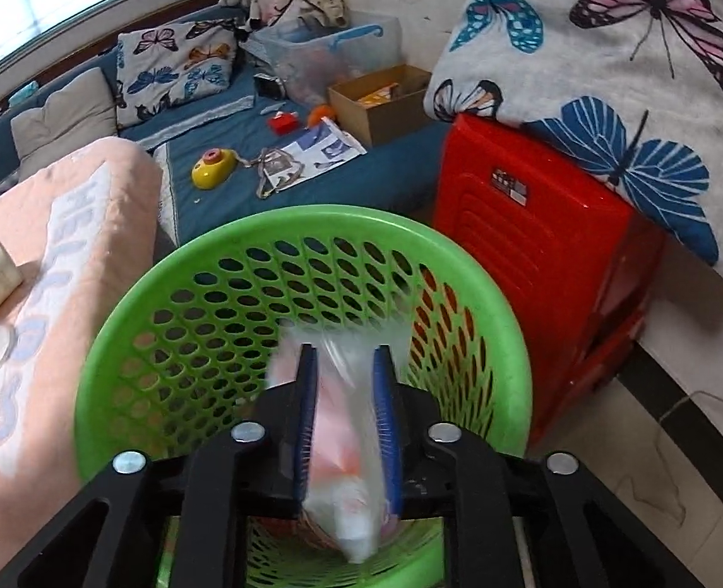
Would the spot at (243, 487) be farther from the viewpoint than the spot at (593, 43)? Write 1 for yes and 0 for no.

0

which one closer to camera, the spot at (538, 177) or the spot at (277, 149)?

the spot at (538, 177)

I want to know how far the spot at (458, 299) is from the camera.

24.4 centimeters

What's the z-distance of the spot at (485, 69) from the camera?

43.3 centimeters

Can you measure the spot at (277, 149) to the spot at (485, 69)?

64.9 centimeters

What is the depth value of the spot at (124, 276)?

31.2 centimeters

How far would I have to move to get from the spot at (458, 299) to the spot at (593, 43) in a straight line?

33.5 centimeters

